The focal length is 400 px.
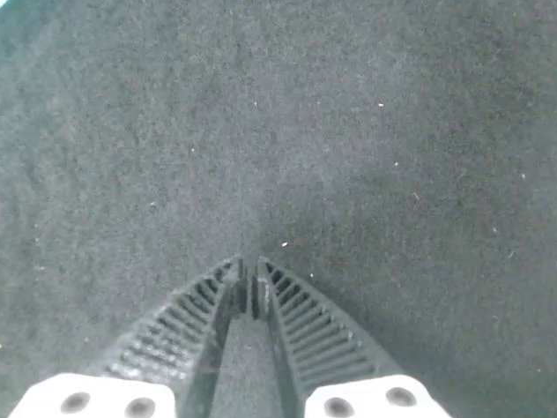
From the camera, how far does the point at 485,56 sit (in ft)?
0.467

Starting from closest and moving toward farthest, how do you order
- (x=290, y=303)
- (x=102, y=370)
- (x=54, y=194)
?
(x=102, y=370) → (x=290, y=303) → (x=54, y=194)

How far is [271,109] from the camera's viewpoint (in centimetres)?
14.3

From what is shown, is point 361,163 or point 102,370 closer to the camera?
point 102,370

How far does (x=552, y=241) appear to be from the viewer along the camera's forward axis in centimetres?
13.5

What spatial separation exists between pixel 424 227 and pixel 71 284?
0.122 metres

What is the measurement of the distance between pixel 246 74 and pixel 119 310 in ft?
0.310

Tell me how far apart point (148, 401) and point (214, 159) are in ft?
0.282

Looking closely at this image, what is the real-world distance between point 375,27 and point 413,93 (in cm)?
2.9

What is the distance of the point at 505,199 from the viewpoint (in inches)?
5.50

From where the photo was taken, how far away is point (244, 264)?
0.446ft

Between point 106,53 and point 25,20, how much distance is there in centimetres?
3.1

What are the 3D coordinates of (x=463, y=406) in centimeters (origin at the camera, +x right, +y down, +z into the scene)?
(5.8, 6.3, 12.8)

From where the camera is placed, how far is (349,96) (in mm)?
143

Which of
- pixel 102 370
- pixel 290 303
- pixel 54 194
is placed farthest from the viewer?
pixel 54 194

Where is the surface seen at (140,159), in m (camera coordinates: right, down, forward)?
(-0.050, -0.018, 0.143)

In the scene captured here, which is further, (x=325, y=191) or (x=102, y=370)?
(x=325, y=191)

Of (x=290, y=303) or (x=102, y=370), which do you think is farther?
(x=290, y=303)

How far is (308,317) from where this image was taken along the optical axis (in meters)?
0.104

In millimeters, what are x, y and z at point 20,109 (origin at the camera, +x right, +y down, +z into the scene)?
(-97, -37, 150)

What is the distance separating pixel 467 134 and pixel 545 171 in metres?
0.029

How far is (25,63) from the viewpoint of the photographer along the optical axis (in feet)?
0.486

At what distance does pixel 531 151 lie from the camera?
140mm
